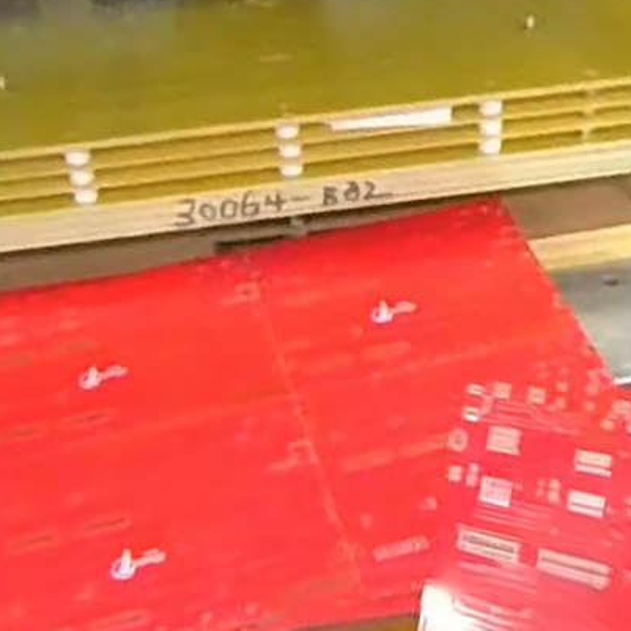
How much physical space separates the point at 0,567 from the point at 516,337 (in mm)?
232

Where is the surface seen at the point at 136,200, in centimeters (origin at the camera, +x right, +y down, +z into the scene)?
(-8.1, -5.2, 55.1)

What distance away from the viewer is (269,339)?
525 mm

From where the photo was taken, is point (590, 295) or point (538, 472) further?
point (590, 295)

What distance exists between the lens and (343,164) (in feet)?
1.82

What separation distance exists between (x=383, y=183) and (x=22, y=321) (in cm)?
17.7

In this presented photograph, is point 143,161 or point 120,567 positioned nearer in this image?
point 120,567

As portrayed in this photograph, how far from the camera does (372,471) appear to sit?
1.525ft

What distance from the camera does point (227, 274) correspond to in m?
0.56

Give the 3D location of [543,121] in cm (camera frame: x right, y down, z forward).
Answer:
(10.7, -9.0, 55.4)

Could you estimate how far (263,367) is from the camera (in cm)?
51.3

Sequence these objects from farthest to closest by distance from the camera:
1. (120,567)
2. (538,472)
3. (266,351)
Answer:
(266,351) > (120,567) > (538,472)

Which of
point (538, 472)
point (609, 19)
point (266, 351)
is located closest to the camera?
point (538, 472)

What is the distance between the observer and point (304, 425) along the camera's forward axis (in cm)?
48.5

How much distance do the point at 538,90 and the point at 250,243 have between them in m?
0.16

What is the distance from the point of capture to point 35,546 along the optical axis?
1.473ft

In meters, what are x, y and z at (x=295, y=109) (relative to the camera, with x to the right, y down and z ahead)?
(-0.009, -0.092, 0.540)

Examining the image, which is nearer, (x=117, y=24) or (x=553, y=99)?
(x=553, y=99)

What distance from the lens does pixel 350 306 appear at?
1.777ft

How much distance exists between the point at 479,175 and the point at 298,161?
0.09 metres

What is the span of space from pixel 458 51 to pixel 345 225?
0.329 ft

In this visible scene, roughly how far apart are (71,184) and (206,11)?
135mm

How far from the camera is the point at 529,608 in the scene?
0.28m
